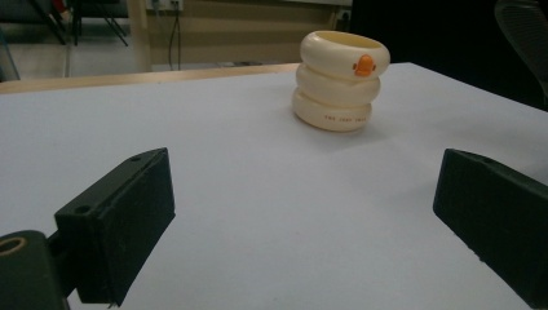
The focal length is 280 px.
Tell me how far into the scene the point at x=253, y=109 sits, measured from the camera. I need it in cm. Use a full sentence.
The distance between the camera and the point at x=253, y=109 comes out to 37.4 cm.
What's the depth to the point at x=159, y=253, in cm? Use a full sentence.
The image puts the point at x=159, y=253 at a depth of 18.2 cm.
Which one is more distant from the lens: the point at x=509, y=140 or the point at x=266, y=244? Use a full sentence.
Of the point at x=509, y=140 and the point at x=266, y=244, the one farther from the camera is the point at x=509, y=140.
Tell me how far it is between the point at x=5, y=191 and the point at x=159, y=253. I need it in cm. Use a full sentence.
distance from the point at x=5, y=191 to the point at x=159, y=253 is roughly 13.6 cm
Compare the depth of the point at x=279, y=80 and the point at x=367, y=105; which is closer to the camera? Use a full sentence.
In the depth comparison of the point at x=279, y=80 and the point at x=367, y=105, the closer one is the point at x=367, y=105.
